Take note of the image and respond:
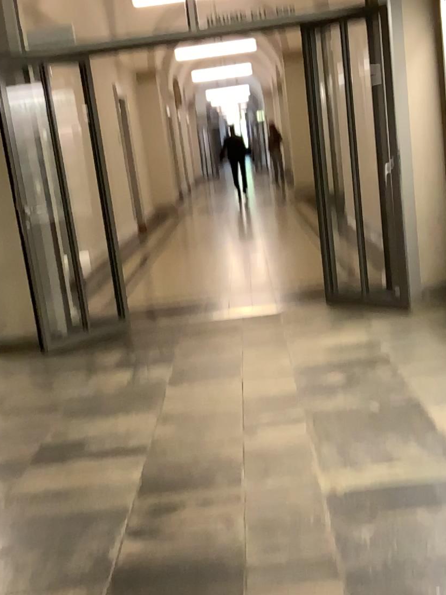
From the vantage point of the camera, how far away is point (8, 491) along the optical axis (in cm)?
378

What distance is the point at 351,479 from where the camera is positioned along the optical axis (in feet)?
11.3

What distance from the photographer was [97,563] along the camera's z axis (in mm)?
2989

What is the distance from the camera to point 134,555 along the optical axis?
3008mm

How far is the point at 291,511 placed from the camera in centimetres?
321

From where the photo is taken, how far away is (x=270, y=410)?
4.42 m

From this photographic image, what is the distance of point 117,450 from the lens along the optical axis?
4.12 meters

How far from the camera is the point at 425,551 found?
9.13 feet
